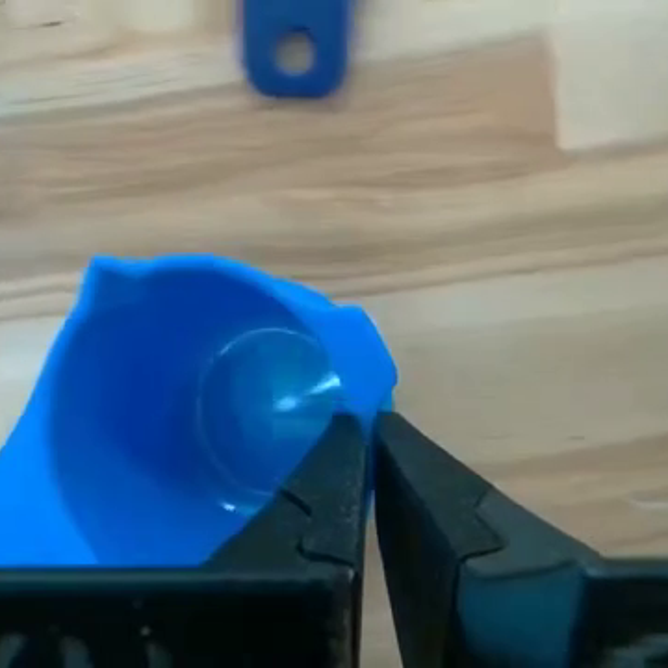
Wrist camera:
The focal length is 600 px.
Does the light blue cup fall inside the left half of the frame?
yes
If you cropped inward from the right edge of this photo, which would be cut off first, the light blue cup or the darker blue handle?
the darker blue handle
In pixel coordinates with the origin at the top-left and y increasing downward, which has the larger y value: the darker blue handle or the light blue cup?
the light blue cup
